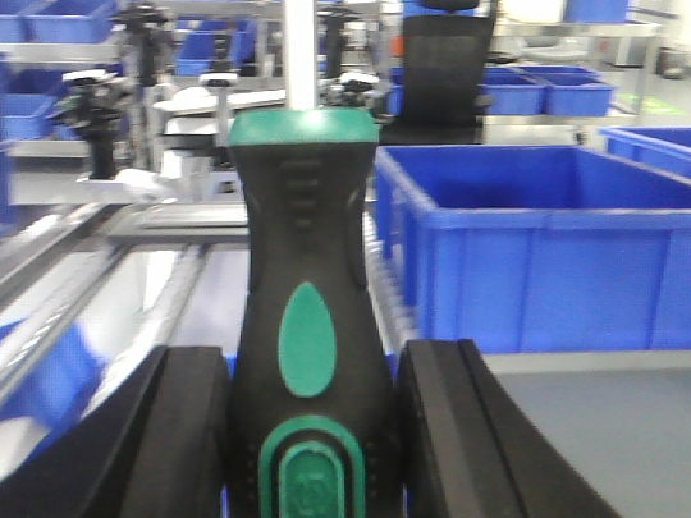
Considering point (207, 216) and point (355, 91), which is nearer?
point (207, 216)

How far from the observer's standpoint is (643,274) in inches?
25.75

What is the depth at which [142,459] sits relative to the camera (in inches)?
3.39

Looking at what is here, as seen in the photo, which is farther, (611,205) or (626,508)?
(611,205)

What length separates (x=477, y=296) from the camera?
2.137ft

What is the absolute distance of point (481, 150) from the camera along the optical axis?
1038 millimetres

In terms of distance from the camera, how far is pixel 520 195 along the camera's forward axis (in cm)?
107.4

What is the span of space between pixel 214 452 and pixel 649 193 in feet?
2.82

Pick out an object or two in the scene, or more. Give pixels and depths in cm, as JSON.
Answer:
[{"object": "screwdriver", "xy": [302, 228], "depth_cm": 11.0}]

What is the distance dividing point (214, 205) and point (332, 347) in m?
1.21

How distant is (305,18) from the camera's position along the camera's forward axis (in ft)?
1.12

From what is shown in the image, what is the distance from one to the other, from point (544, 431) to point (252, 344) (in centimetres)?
50.9

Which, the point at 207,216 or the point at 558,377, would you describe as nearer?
the point at 558,377

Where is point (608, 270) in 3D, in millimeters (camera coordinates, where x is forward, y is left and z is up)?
(650, -262, -11)

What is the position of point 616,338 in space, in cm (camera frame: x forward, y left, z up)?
(67.9, -27.9, -8.1)

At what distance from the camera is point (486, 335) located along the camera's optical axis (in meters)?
0.67

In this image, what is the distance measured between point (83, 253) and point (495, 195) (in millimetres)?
698

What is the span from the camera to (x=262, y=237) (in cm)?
11.2
